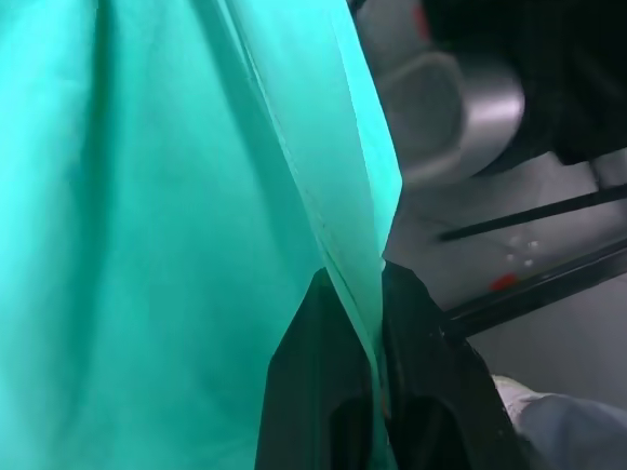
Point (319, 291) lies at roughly 7.2 cm from the camera.
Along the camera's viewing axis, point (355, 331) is 6.9 cm out.
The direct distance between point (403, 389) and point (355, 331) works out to 1.2 cm.
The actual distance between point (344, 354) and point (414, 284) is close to 1.8 cm.
